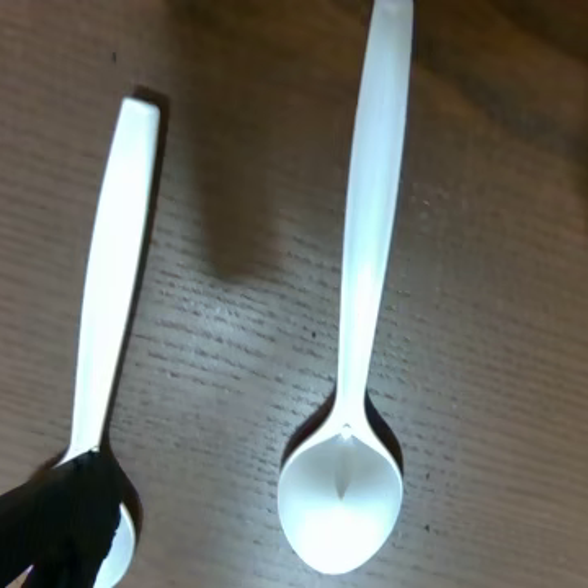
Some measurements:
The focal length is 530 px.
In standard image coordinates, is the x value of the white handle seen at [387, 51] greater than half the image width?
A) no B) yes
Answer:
B)
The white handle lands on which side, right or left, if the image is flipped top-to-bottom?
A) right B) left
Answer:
A)
